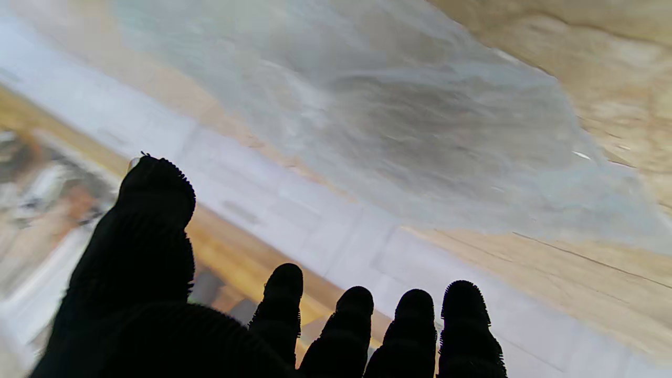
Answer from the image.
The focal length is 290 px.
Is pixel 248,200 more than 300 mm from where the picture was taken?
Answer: Yes
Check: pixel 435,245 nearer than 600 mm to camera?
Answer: Yes
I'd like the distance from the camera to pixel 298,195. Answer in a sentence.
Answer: From the lens, pixel 298,195 is about 467 mm away.
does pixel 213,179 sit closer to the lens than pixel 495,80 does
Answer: No
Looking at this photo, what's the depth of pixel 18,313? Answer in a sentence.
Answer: The range from the camera to pixel 18,313 is 458 mm.
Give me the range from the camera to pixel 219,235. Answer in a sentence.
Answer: The depth of pixel 219,235 is 473 mm.
